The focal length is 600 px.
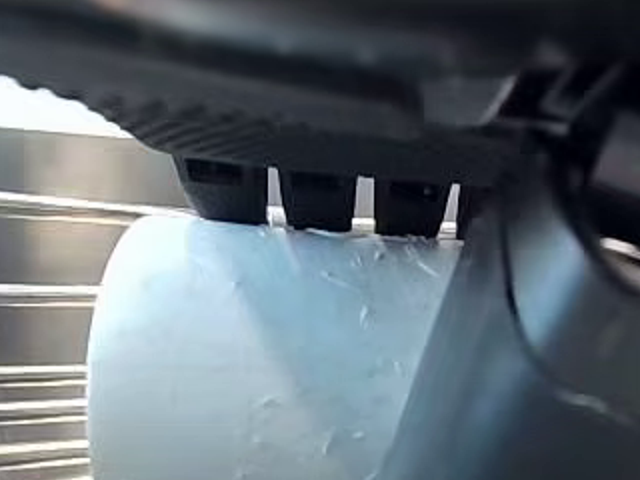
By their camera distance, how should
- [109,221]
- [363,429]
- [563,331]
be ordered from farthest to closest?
[109,221] → [363,429] → [563,331]

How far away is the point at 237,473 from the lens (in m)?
0.091

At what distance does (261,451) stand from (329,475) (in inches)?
0.43

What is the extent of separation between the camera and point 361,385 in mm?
91

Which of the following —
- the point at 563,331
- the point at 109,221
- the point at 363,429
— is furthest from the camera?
the point at 109,221

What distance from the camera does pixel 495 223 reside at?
0.063m

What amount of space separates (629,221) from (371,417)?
0.048 m

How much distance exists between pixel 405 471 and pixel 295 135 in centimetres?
4.3

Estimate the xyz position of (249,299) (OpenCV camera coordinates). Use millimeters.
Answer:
(-11, 10, 100)

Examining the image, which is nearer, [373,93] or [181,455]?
[373,93]

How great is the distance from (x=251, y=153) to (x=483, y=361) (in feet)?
0.144

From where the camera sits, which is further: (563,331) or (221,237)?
(221,237)

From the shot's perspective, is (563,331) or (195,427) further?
(195,427)

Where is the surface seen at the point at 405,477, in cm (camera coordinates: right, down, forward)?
(1.0, 2.8, 6.8)

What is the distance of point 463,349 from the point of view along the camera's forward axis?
0.061 meters

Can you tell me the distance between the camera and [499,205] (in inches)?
2.51

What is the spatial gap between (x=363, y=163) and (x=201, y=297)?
0.036 m

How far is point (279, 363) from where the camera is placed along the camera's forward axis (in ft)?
0.306

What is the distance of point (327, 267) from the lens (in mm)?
105

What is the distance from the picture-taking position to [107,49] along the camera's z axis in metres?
0.060

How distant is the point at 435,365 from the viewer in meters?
0.066

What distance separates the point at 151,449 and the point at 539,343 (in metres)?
0.062

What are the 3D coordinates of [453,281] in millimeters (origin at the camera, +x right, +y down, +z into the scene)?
(15, 5, 70)
